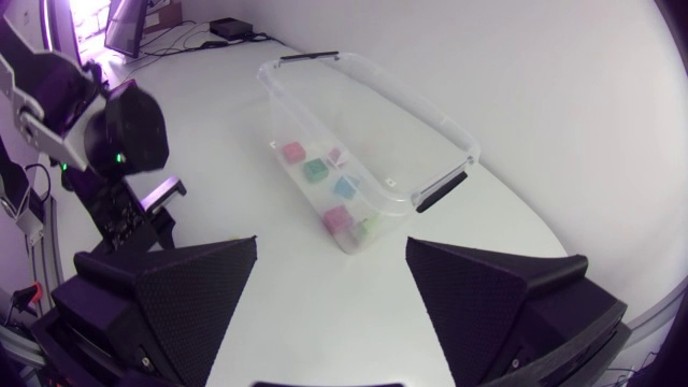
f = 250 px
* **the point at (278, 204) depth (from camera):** 378 mm
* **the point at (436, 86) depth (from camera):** 557 mm
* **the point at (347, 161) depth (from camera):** 213 mm
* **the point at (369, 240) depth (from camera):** 301 mm
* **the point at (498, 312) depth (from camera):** 44 mm
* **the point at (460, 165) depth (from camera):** 250 mm
